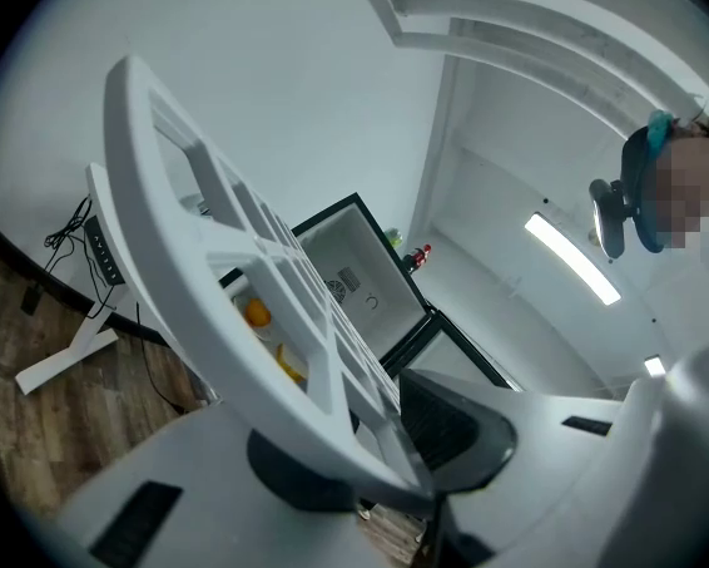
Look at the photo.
In this picture, how far from the camera is the spot at (361, 330)? Use a full sentence.
From the viewpoint of this photo, the spot at (361, 330) is 0.6 m away.
Is the spot at (491, 225) nearer than 4 m to the camera or not?
Yes
What's the depth of the spot at (522, 227) in this frame? Use a full sentence.
Seen from the camera, the spot at (522, 227) lies at a depth of 1.6 m.
